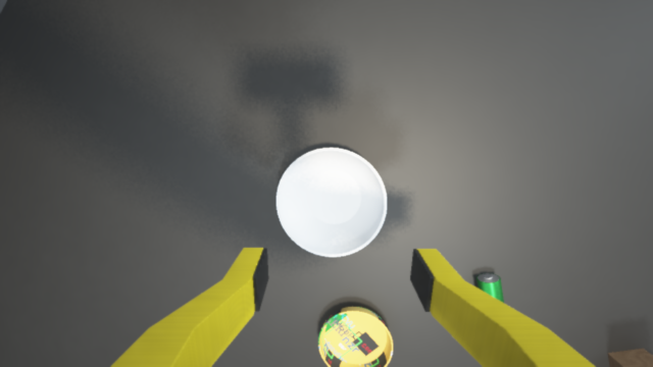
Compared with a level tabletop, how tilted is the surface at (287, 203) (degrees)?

59

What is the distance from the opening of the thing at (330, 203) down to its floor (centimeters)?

2.7

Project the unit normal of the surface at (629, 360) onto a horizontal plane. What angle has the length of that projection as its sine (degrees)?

90

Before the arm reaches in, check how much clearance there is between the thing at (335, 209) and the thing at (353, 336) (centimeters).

5.9

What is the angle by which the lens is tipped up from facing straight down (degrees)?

11

